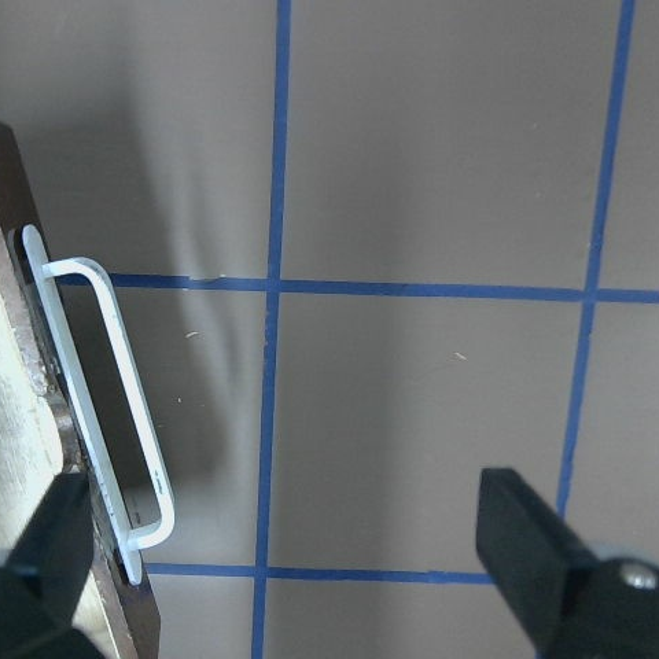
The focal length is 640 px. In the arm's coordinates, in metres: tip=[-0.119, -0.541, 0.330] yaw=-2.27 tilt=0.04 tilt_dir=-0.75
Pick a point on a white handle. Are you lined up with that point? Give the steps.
White handle: at (131, 538)
Where the gripper would land: (261, 307)
Error right in the image ≈ -0.077 m
Error up in the image ≈ -0.116 m
Image right, in the arm's axes = (cos(yaw), sin(yaw)) = (cos(-2.27), sin(-2.27)) = (-0.644, -0.765)
Image up, in the arm's axes = (-sin(yaw), cos(yaw)) = (0.765, -0.644)
Move = error right × image right + error up × image up = -0.077 × (-0.644, -0.765) + (-0.116) × (0.765, -0.644) = (-0.039, 0.134) m
Target = tip + move = (-0.119, -0.541) + (-0.039, 0.134) = (-0.158, -0.407) m
Length of the move = √((-0.039)² + 0.134²) = 0.140 m
Lined up (within 0.02 m)? 0.140 ≥ 0.02, so no
